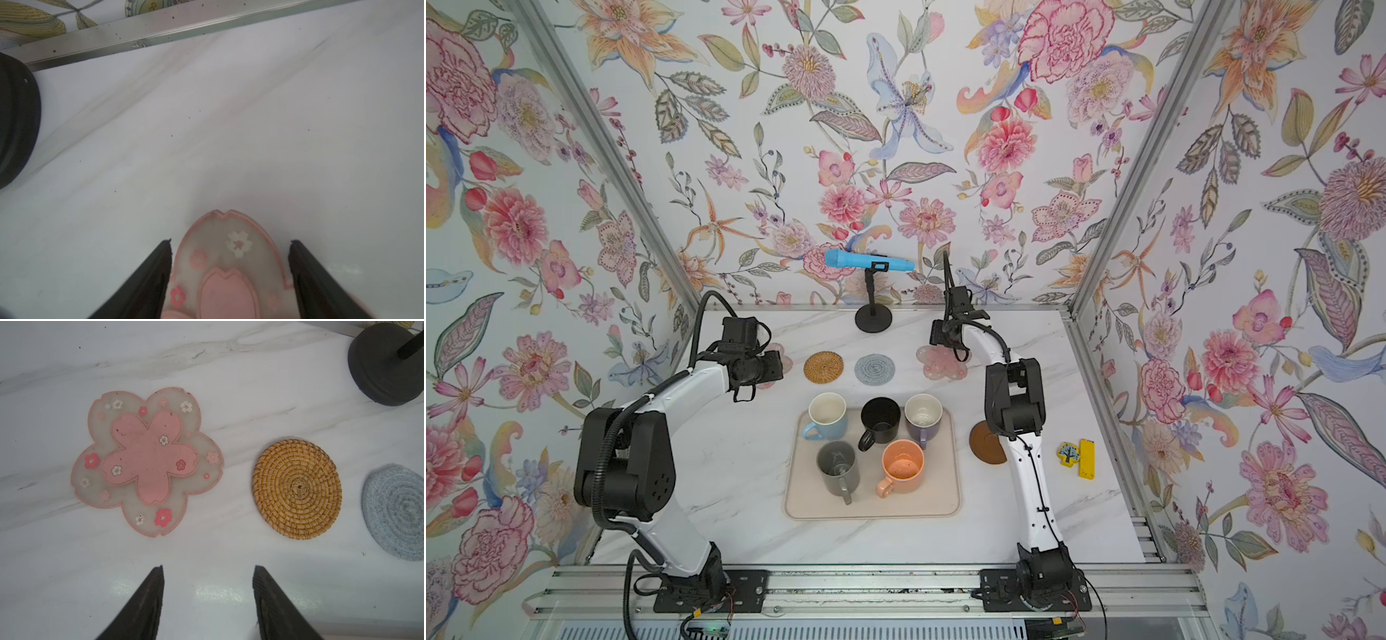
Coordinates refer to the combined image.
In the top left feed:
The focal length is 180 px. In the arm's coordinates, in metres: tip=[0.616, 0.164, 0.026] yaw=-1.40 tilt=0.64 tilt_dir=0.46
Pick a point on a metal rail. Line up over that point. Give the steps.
Metal rail: at (174, 26)
Spot straight below the gripper: (230, 246)
Offset right in the image ≈ -0.046 m
Offset up in the image ≈ 0.147 m
Image right, in the arm's axes = (cos(yaw), sin(yaw)) = (cos(-1.40), sin(-1.40)) = (0.170, -0.985)
Image up, in the arm's axes = (-sin(yaw), cos(yaw)) = (0.985, 0.170)
Move = offset right × image right + offset up × image up = -0.046 × (0.170, -0.985) + 0.147 × (0.985, 0.170) = (0.137, 0.070) m
New position = tip + move = (0.616, 0.164) + (0.137, 0.070) = (0.753, 0.234) m
Length of the move = √(0.137² + 0.070²) = 0.154 m
Lined up before moving (within 0.02 m)? 0.154 ≥ 0.02, so no
